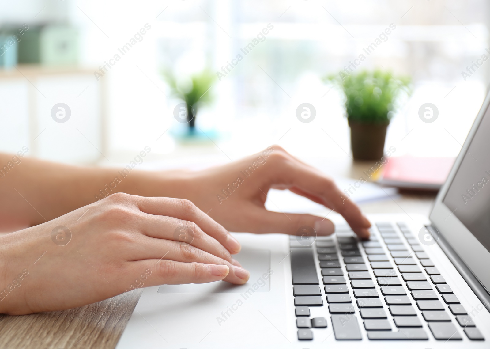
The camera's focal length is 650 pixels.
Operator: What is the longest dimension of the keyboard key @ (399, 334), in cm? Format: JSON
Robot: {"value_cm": 3.4}
